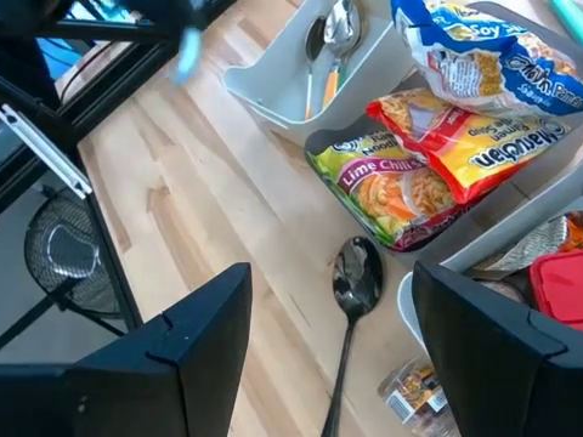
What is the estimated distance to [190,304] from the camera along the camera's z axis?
80 millimetres

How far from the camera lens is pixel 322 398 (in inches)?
12.85

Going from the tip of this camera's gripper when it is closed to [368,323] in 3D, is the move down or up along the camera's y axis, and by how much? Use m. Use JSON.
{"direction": "down", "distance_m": 0.071}

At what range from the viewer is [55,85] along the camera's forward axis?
0.71 metres

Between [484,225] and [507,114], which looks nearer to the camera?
[507,114]

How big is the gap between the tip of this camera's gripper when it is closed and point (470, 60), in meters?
0.20

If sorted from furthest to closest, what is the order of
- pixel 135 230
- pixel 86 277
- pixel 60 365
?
1. pixel 86 277
2. pixel 135 230
3. pixel 60 365

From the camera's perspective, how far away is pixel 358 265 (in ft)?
1.07

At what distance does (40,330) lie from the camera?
1.66 metres

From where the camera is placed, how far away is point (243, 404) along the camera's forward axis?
1.156ft

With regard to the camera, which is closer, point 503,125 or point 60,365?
point 60,365

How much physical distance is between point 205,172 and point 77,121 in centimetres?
27.5

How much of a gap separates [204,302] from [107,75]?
638mm

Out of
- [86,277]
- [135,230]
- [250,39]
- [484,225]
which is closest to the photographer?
[484,225]

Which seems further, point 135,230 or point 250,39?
point 250,39

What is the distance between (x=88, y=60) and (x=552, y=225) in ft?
2.38

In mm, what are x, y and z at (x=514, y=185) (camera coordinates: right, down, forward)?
(186, -28, 323)

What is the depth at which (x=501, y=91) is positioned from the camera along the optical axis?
246mm

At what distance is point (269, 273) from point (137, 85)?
39.2 cm

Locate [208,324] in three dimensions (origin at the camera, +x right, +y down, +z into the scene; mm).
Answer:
(-15, 19, 72)

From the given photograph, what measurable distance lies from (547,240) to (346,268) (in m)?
0.15

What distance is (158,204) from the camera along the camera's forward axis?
1.611 ft

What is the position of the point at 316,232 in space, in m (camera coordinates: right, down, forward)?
(0.025, 0.014, 0.385)

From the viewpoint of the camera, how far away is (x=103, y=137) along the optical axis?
0.59 m

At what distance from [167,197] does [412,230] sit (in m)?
0.32

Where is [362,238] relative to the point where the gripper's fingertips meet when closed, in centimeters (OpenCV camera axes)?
(4.7, -0.1, 22.4)

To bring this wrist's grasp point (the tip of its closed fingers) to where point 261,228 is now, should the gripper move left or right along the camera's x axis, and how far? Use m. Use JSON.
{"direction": "left", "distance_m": 0.044}
